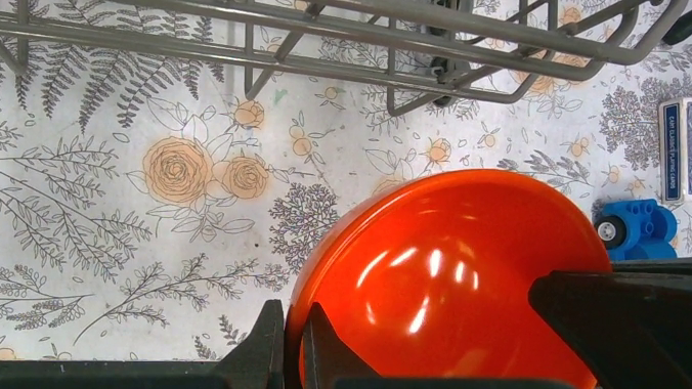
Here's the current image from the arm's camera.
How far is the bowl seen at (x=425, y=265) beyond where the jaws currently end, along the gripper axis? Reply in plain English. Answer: Projected onto the approach axis, the distance from the fingertips to the bowl comes to 2 cm.
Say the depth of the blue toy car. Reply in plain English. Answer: The distance from the camera to the blue toy car is 34 cm.
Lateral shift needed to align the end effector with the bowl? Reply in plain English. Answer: Laterally, the bowl lies away from the gripper tips by 5 cm right.
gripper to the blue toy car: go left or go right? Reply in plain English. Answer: With the gripper as reference, the blue toy car sits to the right.
